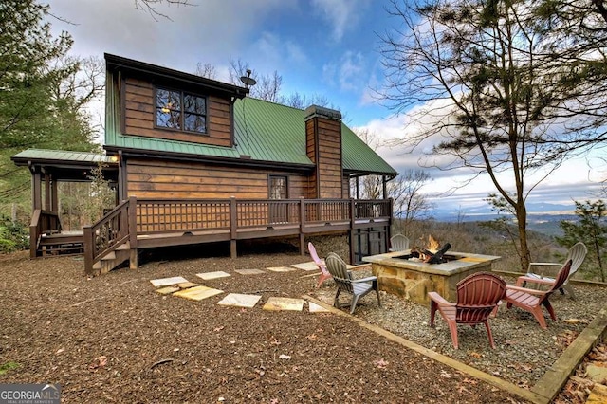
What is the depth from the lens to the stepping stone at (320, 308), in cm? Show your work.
Opposite edges: (308, 308), (330, 311)
Physical span across the line of sight ≈ 33.3 cm
Span in the image = sqrt((330 - 308)^2 + (311 - 308)^2) = 22 px
Focal length ≈ 270 px
Distance = focal length * physical span / span in the image = 270 * 33.3 / 22 = 408.7 cm
